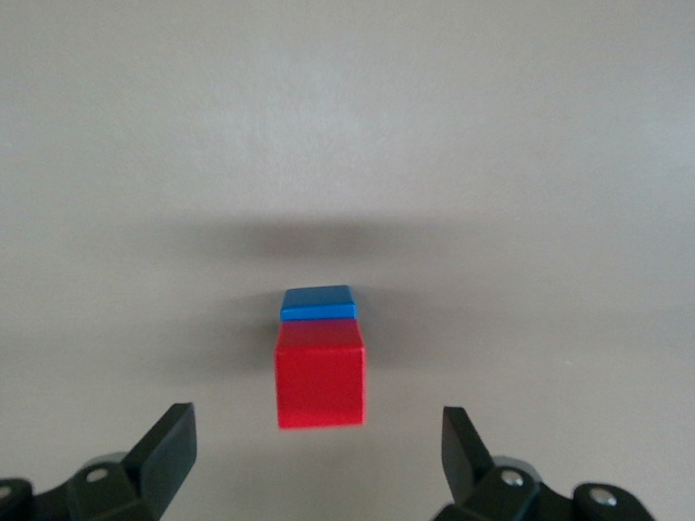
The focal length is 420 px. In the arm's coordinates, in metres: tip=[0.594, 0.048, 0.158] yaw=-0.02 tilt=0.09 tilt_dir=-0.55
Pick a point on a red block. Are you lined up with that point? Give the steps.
Red block: at (319, 372)
Spot straight below the gripper: (319, 353)
Offset right in the image ≈ -0.001 m
Offset up in the image ≈ -0.011 m
Image right, in the arm's axes = (cos(yaw), sin(yaw)) = (cos(-0.02), sin(-0.02)) = (1.000, -0.020)
Image up, in the arm's axes = (-sin(yaw), cos(yaw)) = (0.020, 1.000)
Move = offset right × image right + offset up × image up = -0.001 × (1.000, -0.020) + (-0.011) × (0.020, 1.000) = (-0.001, -0.011) m
Goal = tip + move = (0.594, 0.048) + (-0.001, -0.011) = (0.593, 0.037) m
Length of the move = √((-0.001)² + (-0.011)²) = 0.011 m
Lined up (within 0.02 m)? 0.011 < 0.02, so yes
